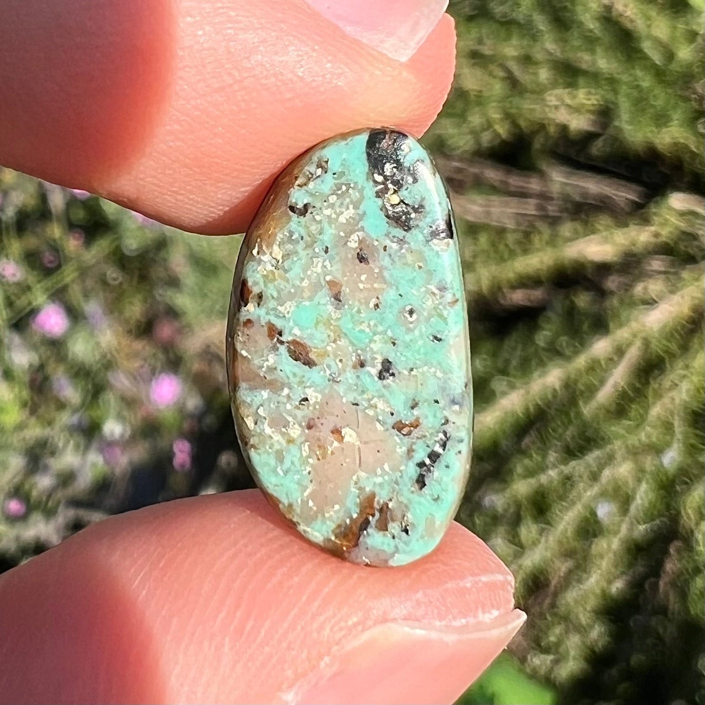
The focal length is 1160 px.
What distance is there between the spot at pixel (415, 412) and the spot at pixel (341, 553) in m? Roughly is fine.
0.01 meters
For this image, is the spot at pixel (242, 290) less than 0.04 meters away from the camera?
no
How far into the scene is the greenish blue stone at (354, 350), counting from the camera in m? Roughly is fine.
0.06 meters
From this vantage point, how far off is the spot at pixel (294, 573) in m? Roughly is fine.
0.06 meters
